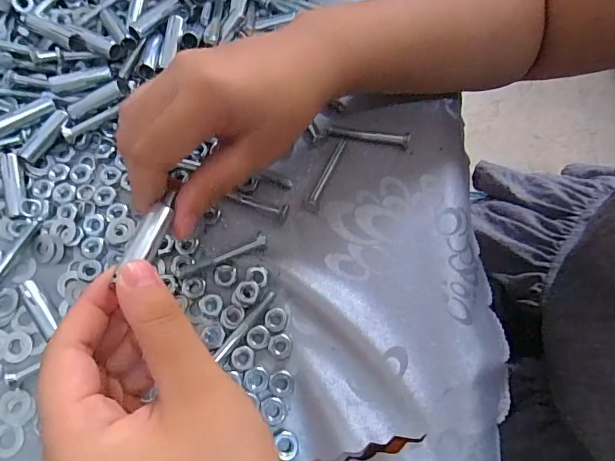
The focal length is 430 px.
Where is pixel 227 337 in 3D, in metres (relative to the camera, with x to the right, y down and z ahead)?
(-0.045, 0.059, 0.235)

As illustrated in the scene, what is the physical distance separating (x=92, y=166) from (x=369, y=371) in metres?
0.212

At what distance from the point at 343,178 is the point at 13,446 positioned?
0.239 m

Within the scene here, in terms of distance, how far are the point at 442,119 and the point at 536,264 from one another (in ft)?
0.581

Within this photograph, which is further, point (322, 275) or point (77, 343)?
point (322, 275)

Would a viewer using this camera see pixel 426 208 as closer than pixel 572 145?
Yes

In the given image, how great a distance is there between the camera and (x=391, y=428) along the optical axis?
22.7 centimetres

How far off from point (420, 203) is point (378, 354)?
0.333ft

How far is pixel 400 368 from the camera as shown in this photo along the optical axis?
0.239 meters

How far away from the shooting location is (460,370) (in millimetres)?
245

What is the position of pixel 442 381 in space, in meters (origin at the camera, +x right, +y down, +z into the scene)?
(0.074, 0.083, 0.240)

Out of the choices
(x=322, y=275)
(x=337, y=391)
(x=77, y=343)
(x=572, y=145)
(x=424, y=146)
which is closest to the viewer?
(x=77, y=343)

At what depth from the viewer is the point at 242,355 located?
0.234m

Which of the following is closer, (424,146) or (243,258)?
(243,258)

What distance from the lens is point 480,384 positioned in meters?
0.246

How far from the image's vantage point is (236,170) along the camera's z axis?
203 millimetres

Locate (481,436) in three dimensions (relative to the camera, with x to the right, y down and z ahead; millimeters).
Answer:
(93, 111, 234)

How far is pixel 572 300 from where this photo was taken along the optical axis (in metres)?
0.332

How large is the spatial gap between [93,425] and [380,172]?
8.56 inches

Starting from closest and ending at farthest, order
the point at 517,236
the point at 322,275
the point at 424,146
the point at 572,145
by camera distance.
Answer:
1. the point at 322,275
2. the point at 424,146
3. the point at 517,236
4. the point at 572,145

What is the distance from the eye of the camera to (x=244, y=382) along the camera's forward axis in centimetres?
22.9

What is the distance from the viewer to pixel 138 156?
0.588 ft

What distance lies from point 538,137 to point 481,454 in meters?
1.211
